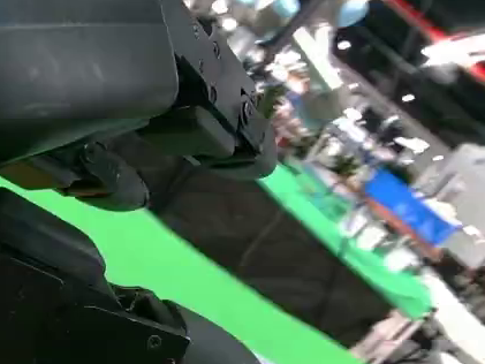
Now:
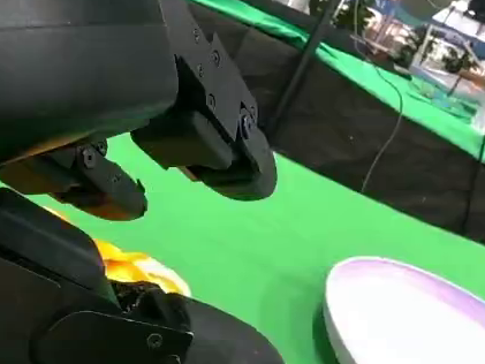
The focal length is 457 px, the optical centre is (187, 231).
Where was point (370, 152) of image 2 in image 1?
[252, 233]
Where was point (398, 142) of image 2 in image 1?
[276, 230]
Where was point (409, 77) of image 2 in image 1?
[298, 172]
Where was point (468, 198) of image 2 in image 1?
[328, 289]
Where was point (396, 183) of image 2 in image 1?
[271, 265]
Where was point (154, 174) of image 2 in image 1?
hidden
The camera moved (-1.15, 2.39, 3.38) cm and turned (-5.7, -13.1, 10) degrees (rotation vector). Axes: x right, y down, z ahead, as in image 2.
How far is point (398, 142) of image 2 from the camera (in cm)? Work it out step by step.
In image 1: (276, 230)
Lens distortion: small
Without the rotation = (276, 230) rotated by (5.7, 13.1, -10) degrees = (386, 156)
Disparity in y = 156 - 142 = 14 px
Pixels from centre = 156 - 231 = -75 px
Depth = (focal length * move down - pixels from centre * move ahead) / disparity = (457 * 2.39 - (-75) * 3.38) / 14 = (1092.23 - (-253.5)) / 14 = 1345.73 / 14 = 96.1 cm
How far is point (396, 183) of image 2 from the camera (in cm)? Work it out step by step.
In image 1: (271, 265)
Lens distortion: small
Without the rotation = (271, 265) rotated by (5.7, 13.1, -10) degrees = (386, 195)
Disparity in y = 195 - 183 = 12 px
Pixels from centre = 195 - 231 = -36 px
Depth = (focal length * move down - pixels from centre * move ahead) / disparity = (457 * 2.39 - (-36) * 3.38) / 12 = (1092.23 - (-121.68)) / 12 = 1213.91 / 12 = 101.2 cm
